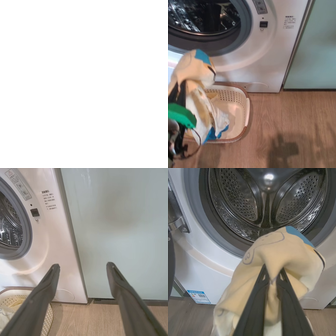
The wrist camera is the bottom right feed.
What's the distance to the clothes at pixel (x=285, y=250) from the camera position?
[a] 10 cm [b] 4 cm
a

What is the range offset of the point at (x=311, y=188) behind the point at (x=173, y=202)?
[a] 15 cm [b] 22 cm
b

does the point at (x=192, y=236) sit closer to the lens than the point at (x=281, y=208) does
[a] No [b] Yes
b

